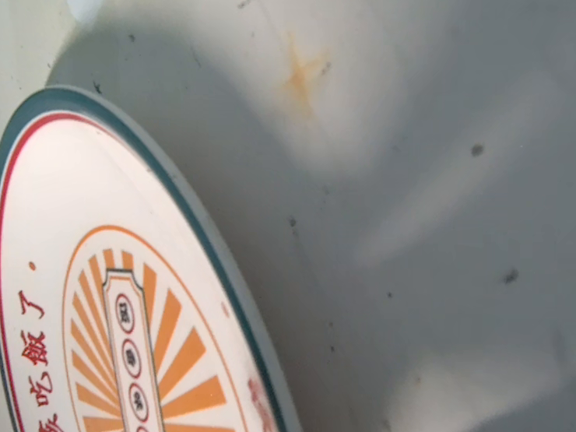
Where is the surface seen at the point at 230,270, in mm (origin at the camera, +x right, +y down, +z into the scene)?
(-10, 9, 94)

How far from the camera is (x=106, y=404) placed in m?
0.176

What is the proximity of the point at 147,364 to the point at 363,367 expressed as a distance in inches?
3.01

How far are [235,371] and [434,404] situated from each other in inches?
1.87

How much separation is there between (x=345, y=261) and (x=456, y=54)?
0.127 ft

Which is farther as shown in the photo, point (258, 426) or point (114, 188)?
point (114, 188)

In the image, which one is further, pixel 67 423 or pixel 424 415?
pixel 67 423

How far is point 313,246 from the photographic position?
103 millimetres

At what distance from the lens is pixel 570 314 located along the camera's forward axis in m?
0.070

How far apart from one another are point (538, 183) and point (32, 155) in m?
0.146

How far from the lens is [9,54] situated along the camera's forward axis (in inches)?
8.23

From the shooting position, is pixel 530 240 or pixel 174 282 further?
pixel 174 282

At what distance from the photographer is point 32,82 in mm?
197

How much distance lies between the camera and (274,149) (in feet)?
0.351

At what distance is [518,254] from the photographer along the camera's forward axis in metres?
0.074

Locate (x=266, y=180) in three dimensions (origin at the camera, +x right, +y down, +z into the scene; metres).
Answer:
(-0.004, -0.006, 0.110)

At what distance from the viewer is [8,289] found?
0.685 ft
